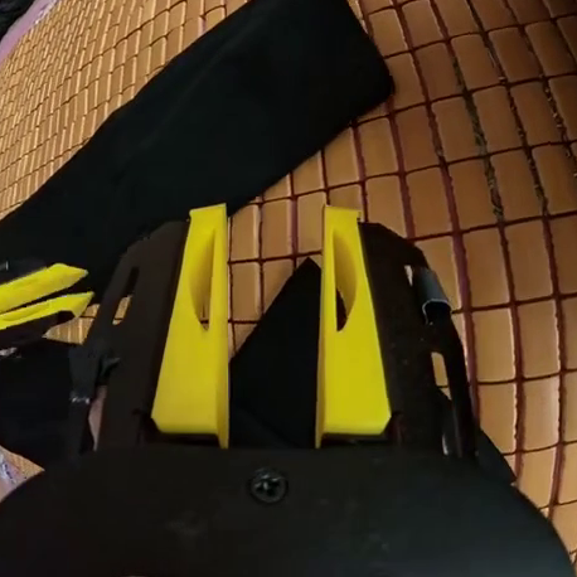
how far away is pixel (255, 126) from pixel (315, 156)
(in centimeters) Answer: 4.8 cm
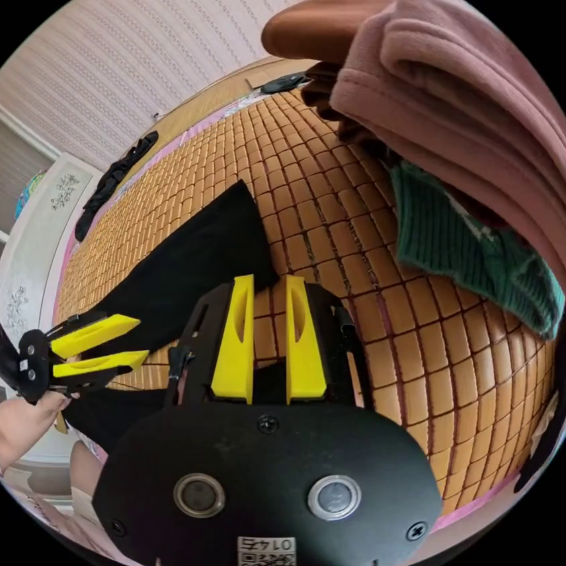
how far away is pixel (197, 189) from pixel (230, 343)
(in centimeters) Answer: 29.6 cm
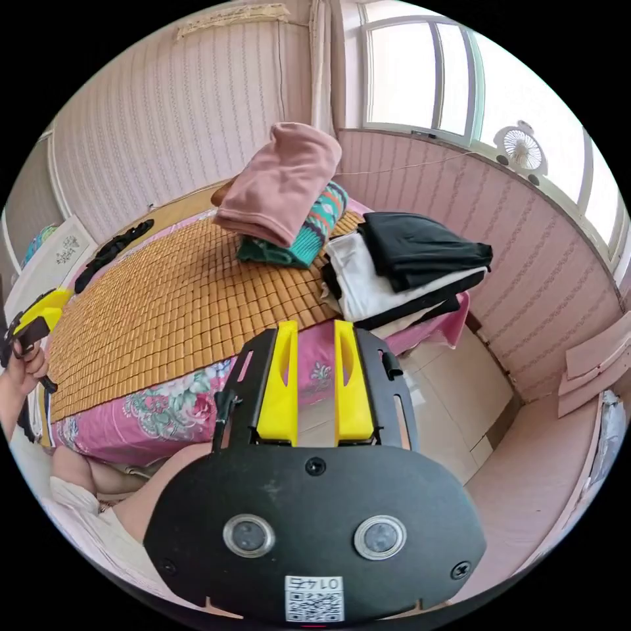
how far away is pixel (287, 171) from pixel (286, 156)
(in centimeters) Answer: 3.7 cm
